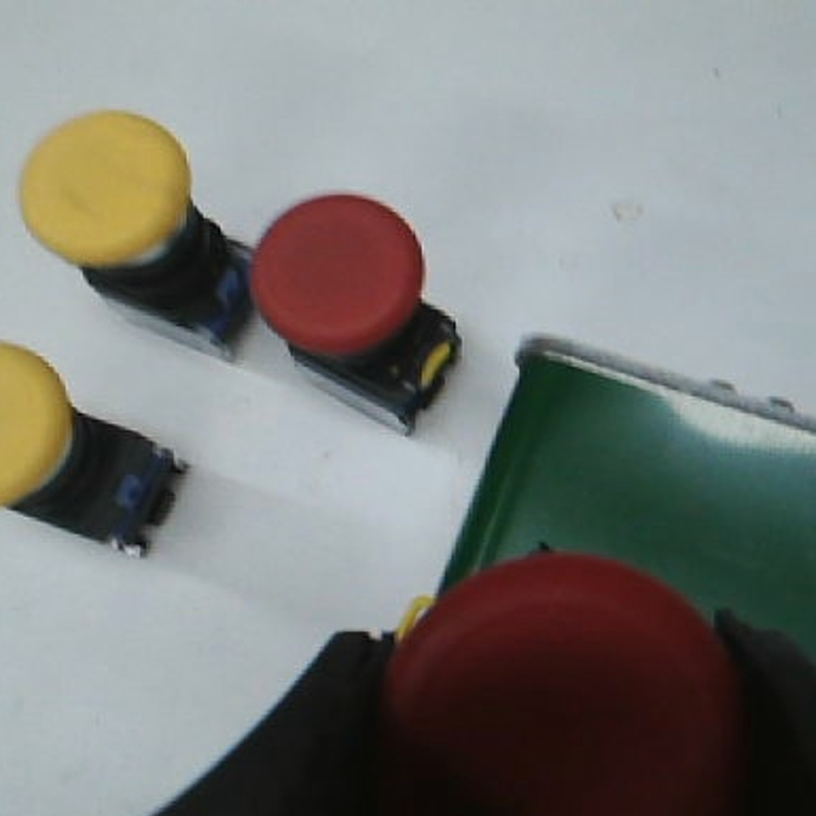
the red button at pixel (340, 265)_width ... 3.7 cm
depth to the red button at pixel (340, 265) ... 22.8 cm
